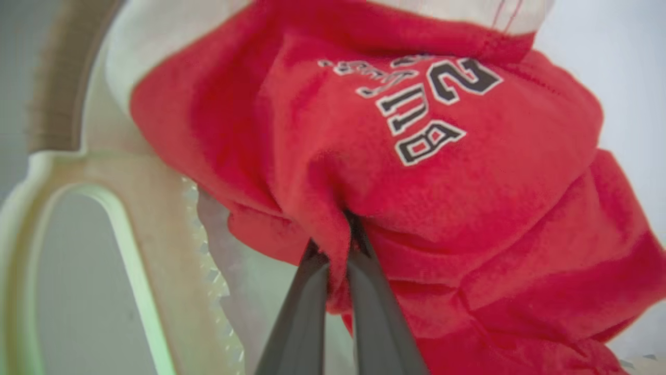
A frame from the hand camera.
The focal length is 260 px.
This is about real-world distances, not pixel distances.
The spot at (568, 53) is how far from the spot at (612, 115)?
1.6 inches
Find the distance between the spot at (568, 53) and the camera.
4.9 inches
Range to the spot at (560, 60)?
4.9 inches
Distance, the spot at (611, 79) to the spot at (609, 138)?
1.2 inches
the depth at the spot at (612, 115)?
5.0 inches
